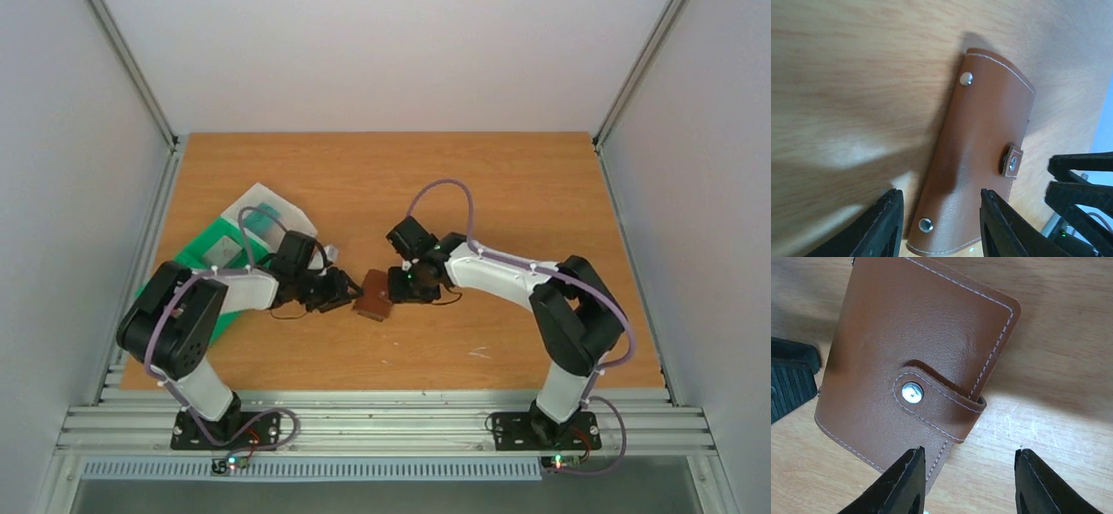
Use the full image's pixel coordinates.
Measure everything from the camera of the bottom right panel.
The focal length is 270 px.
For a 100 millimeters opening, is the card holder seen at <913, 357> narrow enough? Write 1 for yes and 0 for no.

1

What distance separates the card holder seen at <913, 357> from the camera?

4.3 inches

